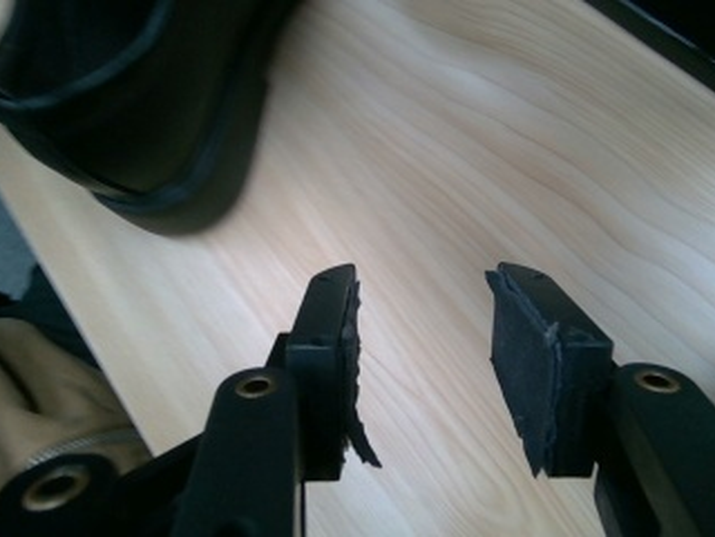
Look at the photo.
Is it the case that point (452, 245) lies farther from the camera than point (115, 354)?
no
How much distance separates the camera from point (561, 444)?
7.4 cm
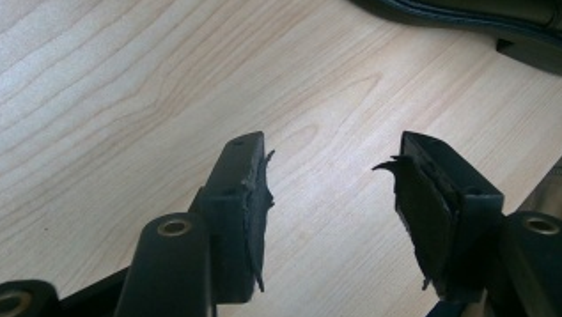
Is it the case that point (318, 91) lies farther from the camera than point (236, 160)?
yes
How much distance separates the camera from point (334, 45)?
20.8 cm
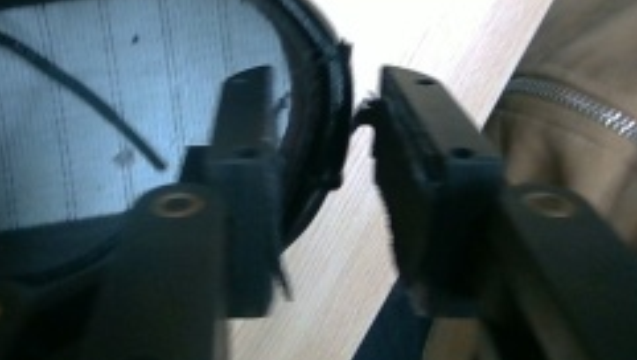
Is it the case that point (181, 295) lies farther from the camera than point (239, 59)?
no
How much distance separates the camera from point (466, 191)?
8.2 cm
